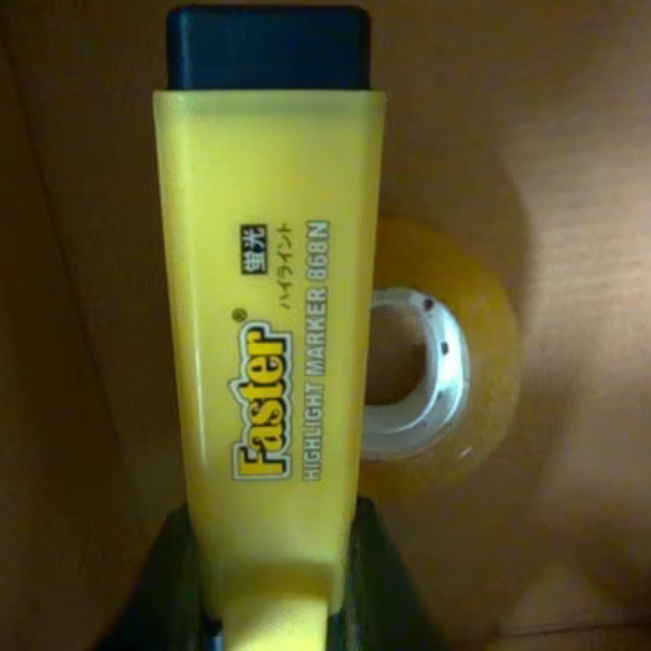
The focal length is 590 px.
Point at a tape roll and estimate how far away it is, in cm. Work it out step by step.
Position in the image: (433, 433)
Opposite edges: (435, 489), (453, 242)
Apparent size = √((453 - 435)² + (489 - 242)²) = 248 px
Actual size ≈ 5.4 cm
Distance = focal length × actual size / apparent size = 590 × 5.4 / 248 = 12.8 cm
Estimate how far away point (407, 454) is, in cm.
12.8
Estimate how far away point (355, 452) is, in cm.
7.8
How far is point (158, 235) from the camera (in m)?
0.125
